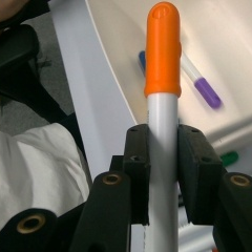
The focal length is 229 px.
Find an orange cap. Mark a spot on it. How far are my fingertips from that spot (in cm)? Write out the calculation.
Where the fingertips would meet: at (157, 139), depth ≈ 11.2 cm
Orange cap: at (162, 52), depth ≈ 10.1 cm
Ahead = object depth - fingertip depth = 10.1 - 11.2 = -1.1 cm
Right of the fingertips ≈ 0.1 cm
Down from the fingertips ≈ -3.9 cm
Straight-line distance = √(ahead² + right² + down²) = √((-1.1)² + 0.1² + (-3.9)²) = 4.1 cm
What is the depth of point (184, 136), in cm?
9.4
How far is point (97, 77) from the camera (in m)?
0.396
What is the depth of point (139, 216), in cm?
7.8
